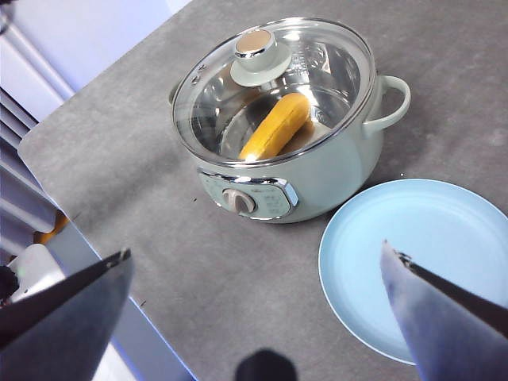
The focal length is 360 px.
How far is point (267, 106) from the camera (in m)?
0.525
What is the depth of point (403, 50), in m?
0.593
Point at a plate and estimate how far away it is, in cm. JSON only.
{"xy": [452, 232], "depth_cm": 39.6}
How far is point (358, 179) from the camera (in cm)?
42.1
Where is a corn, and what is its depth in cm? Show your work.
Position in the image: (288, 115)
Edges: (263, 120), (288, 140)
Apparent size = sqrt((288 - 263)^2 + (140 - 120)^2) = 32 px
Real size ≈ 4.0 cm
Depth = focal length * real size / apparent size = 360 * 4.0 / 32 = 45.0 cm
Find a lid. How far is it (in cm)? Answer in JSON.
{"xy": [316, 59], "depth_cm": 46.5}
